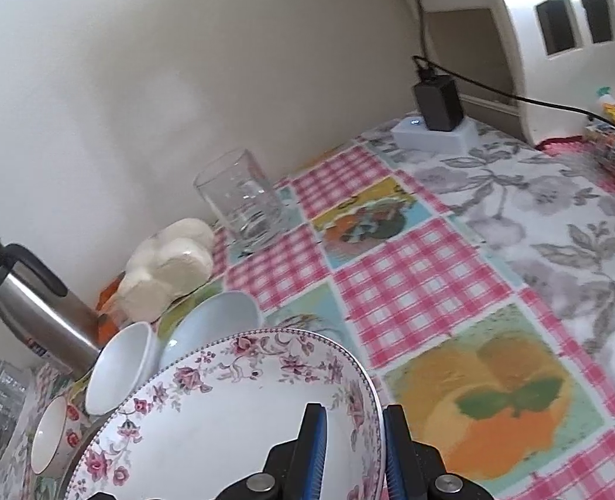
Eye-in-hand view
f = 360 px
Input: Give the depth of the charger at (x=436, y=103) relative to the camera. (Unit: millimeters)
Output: roughly 390 millimeters
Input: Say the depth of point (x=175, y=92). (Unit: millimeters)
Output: roughly 535 millimeters
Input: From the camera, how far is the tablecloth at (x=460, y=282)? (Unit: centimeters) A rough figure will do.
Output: roughly 27 centimeters
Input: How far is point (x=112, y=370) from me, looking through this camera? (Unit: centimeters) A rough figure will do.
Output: roughly 36 centimeters
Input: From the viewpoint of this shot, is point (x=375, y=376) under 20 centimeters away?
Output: no
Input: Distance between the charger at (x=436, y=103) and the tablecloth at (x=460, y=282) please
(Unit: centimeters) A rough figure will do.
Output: roughly 24 centimeters
